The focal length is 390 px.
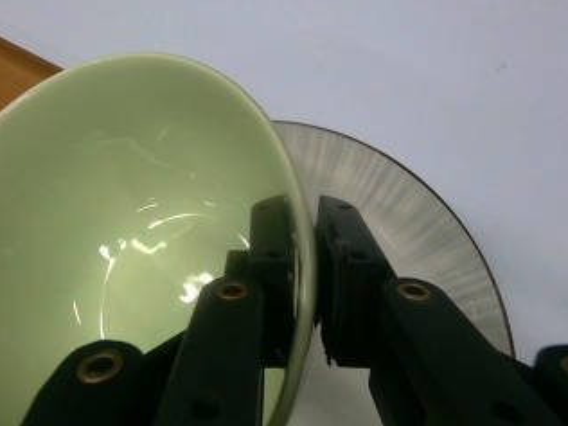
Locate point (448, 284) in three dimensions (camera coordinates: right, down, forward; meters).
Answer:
(0.065, 0.029, 0.159)

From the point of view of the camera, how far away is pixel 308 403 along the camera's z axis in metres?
0.164

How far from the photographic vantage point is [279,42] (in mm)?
239

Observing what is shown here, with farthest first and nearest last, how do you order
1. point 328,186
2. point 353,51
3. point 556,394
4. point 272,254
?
point 353,51 → point 328,186 → point 272,254 → point 556,394

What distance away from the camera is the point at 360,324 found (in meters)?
0.077

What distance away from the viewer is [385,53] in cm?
23.3

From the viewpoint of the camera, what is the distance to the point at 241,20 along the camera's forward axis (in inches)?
9.75

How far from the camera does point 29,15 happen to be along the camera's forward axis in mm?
256

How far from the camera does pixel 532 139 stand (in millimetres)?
207

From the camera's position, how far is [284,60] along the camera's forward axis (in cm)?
23.3

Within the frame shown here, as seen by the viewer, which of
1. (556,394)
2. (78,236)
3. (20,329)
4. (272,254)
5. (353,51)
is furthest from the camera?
(353,51)

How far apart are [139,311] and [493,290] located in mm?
139

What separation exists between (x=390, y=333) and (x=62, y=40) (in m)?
0.276

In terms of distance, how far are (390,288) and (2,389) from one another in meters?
0.122

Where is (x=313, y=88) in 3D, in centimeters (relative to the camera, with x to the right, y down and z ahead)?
(1.7, -7.1, 22.3)

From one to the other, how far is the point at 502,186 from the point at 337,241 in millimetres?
150

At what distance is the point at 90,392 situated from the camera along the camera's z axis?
0.051m

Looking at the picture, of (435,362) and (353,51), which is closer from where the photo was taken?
(435,362)

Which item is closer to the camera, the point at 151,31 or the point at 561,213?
the point at 561,213

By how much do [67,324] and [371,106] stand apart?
0.183 metres

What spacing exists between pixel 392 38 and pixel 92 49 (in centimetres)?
18.8

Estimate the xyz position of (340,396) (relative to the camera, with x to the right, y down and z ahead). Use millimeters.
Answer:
(23, 77, 164)

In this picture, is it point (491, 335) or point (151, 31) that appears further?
point (151, 31)
